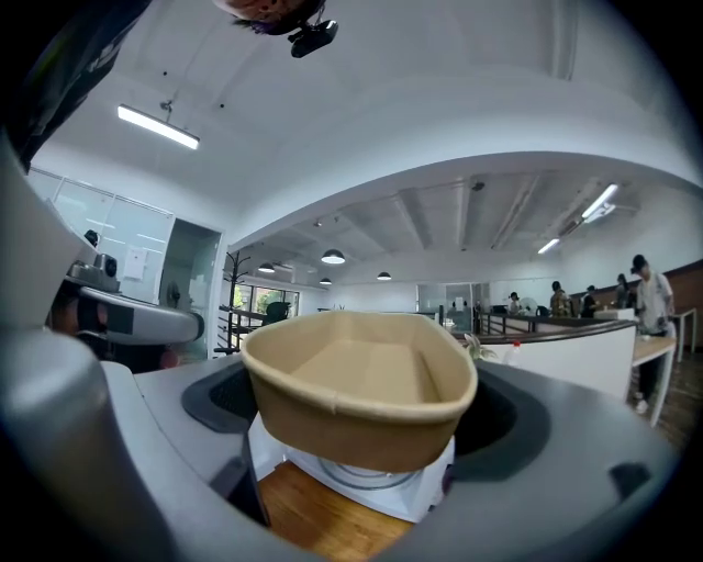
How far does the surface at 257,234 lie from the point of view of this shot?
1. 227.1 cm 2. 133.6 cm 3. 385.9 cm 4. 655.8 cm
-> 1.
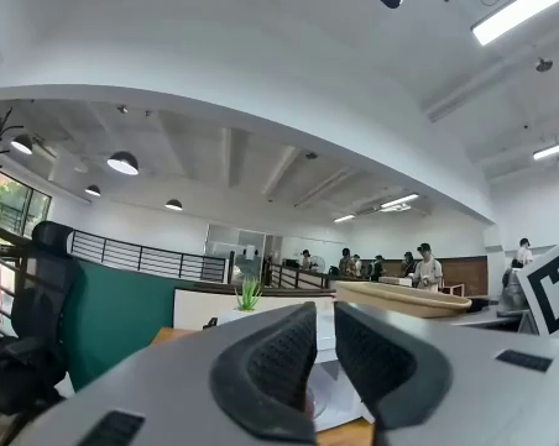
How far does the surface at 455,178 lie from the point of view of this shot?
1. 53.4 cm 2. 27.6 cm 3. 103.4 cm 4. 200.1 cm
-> 4.
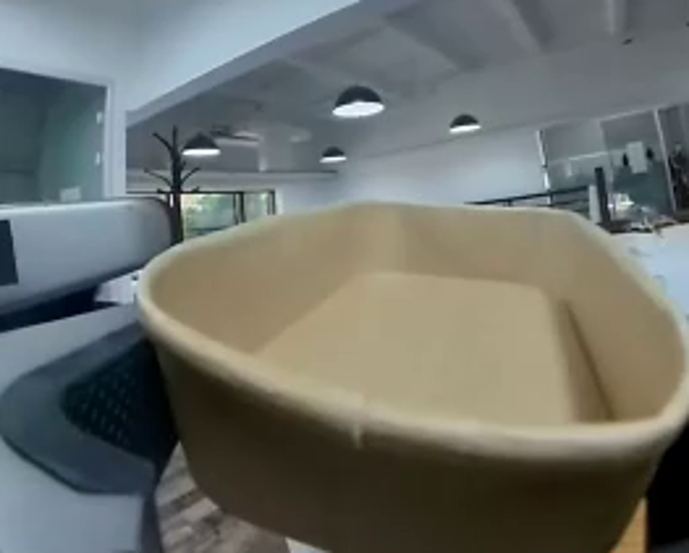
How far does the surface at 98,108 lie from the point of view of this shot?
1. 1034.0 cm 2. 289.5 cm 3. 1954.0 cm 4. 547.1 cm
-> 2.
